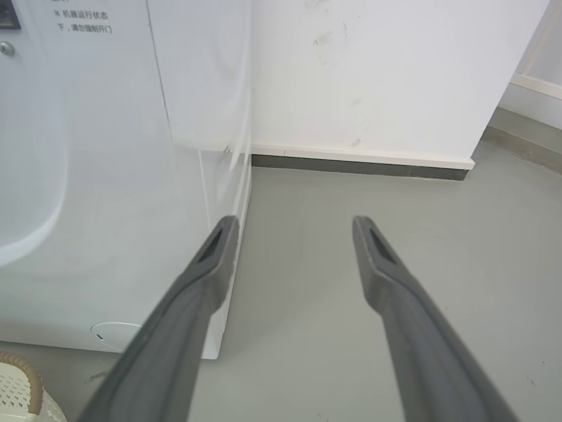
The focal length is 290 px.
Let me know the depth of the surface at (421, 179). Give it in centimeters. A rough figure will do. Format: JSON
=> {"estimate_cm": 91}
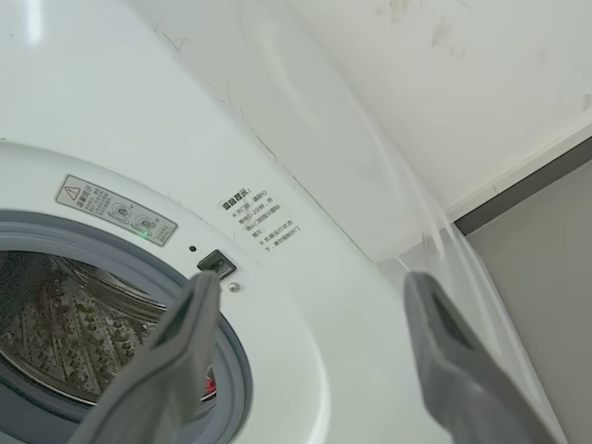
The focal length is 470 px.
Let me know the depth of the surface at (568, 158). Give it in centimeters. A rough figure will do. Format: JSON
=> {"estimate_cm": 89}
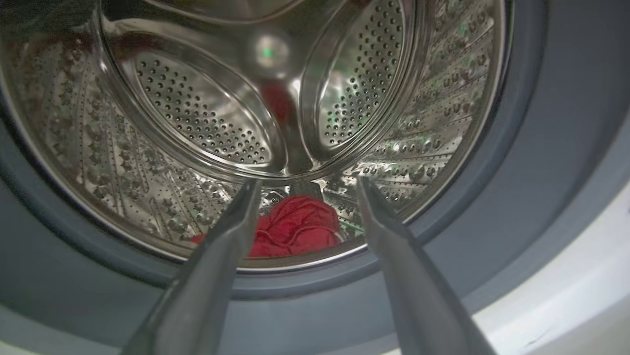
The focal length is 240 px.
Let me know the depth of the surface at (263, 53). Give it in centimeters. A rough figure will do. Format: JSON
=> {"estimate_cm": 42}
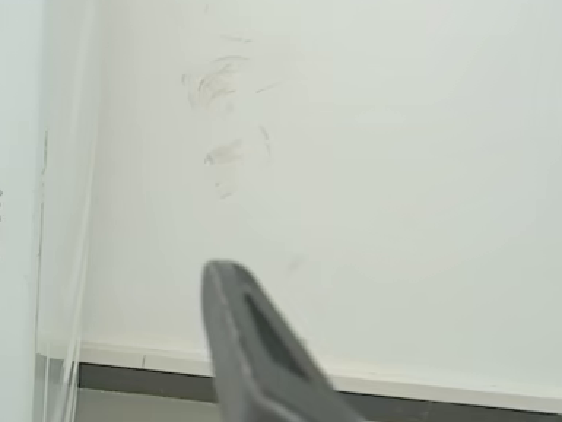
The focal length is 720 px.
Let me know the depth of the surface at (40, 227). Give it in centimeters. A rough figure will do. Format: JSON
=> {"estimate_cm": 32}
